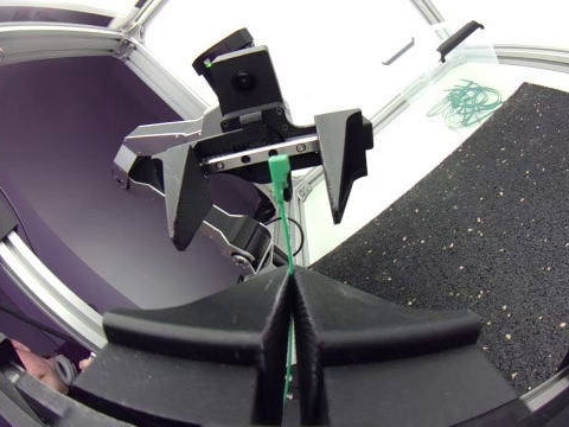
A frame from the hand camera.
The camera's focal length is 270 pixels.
> Guess how far the point at column 305, row 85 is from the lens.
[A] 713 millimetres [B] 4472 millimetres [C] 2425 millimetres [D] 1314 millimetres
[A]
> How far is the point at column 422, row 43 from where the picture was taken?
[A] 362 millimetres [B] 258 millimetres [C] 507 millimetres
[C]
> Tell me the distance from the camera to the point at column 362, row 247.
[A] 441 millimetres [B] 878 millimetres [C] 622 millimetres
[A]
> What is the true 3D distance from the point at column 422, row 43 to the point at column 69, row 272?
[A] 746 millimetres [B] 7029 millimetres [C] 3329 millimetres [D] 1576 millimetres
[D]
> what is distance of the point at column 288, row 416 to the camera
[A] 874 millimetres [B] 464 millimetres [C] 246 millimetres
[C]
> Work out how far the point at column 268, row 304 is from the camera's viewpoint.
[A] 13 millimetres [B] 29 millimetres [C] 62 millimetres [D] 6 millimetres
[C]
